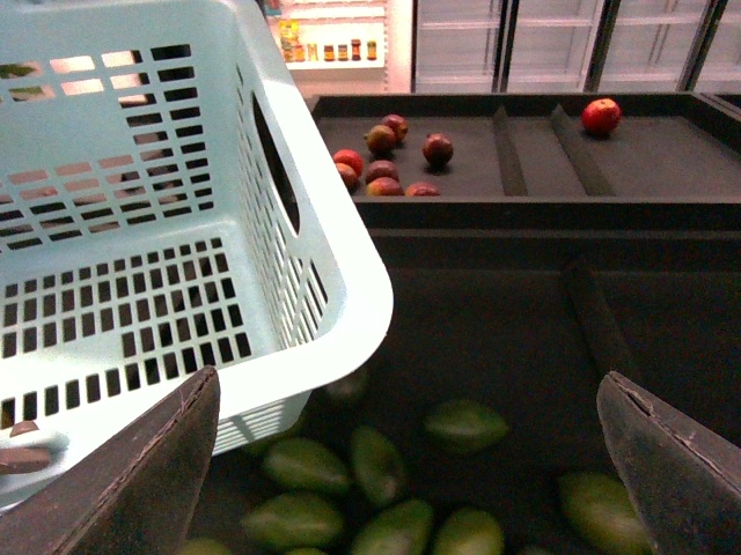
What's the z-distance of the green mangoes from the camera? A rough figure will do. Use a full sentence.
The green mangoes appear at a camera distance of 49 cm.
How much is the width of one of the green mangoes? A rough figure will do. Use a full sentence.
One of the green mangoes measures 6 cm across.
